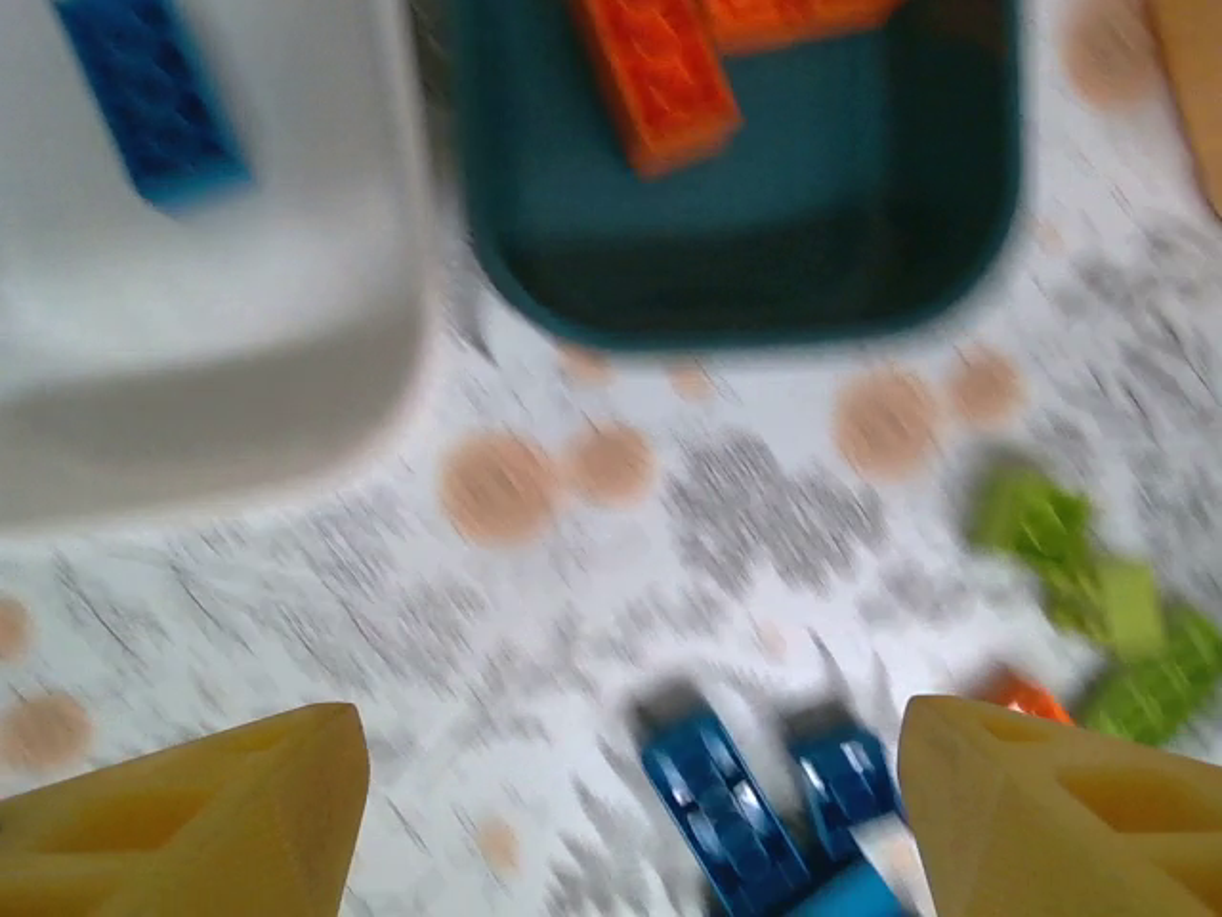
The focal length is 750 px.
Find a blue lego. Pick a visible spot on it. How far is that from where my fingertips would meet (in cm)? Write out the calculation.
Where the fingertips would meet: pixel (631, 732), depth ≈ 9.4 cm
Blue lego: pixel (736, 835), depth ≈ 25.9 cm
Ahead = object depth - fingertip depth = 25.9 - 9.4 = 16.5 cm
Right of the fingertips ≈ 4.0 cm
Down from the fingertips ≈ 9.8 cm
Total distance = √(ahead² + right² + down²) = √(16.5² + 4.0² + 9.8²) = 19.6 cm
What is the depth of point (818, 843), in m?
0.272
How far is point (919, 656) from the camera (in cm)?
28.7
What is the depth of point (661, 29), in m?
0.233
